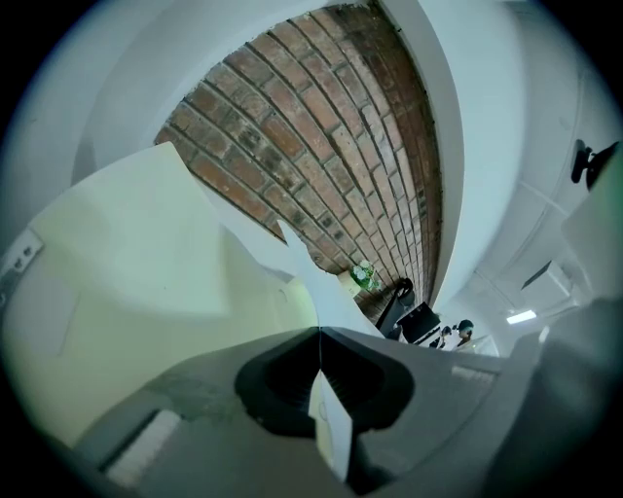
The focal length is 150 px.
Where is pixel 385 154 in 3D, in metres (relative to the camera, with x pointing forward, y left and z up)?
(0.389, -0.227, 0.307)

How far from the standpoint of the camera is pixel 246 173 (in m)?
0.31

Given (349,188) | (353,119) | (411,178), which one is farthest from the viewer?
(411,178)

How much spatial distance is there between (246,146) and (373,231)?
0.53 metres

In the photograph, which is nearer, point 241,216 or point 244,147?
point 244,147

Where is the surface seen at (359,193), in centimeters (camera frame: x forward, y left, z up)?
(44.8, -14.8, 18.9)

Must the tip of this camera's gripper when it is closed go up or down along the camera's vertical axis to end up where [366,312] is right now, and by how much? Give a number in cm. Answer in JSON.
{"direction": "down", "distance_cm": 44.7}

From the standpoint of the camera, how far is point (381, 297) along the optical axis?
3.349 feet

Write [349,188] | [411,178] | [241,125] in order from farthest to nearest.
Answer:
[411,178]
[349,188]
[241,125]

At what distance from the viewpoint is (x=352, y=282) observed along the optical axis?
59.6 centimetres

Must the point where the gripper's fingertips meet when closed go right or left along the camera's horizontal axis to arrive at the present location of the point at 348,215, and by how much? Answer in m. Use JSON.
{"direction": "right", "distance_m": 0.112}

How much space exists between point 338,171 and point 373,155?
0.419 feet

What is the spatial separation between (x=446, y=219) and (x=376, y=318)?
107.9 centimetres

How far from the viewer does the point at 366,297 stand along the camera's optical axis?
931mm

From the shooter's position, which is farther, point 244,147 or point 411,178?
point 411,178

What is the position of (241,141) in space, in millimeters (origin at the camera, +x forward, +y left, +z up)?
(262, 159, 243)

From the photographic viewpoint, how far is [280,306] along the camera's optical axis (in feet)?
0.78

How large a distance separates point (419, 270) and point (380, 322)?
1.873 feet

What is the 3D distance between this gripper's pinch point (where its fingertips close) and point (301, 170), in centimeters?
35.6

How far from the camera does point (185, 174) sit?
237 millimetres

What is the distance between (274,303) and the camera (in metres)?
0.23

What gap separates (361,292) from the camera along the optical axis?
0.86 meters

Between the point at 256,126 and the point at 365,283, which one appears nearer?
the point at 256,126

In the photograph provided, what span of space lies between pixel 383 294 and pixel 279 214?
3.113 ft

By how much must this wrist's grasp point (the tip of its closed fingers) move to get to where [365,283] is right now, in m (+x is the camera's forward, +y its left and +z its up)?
(0.461, -0.201, -0.079)

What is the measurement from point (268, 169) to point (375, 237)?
490 mm

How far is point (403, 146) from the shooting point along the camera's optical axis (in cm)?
38.5
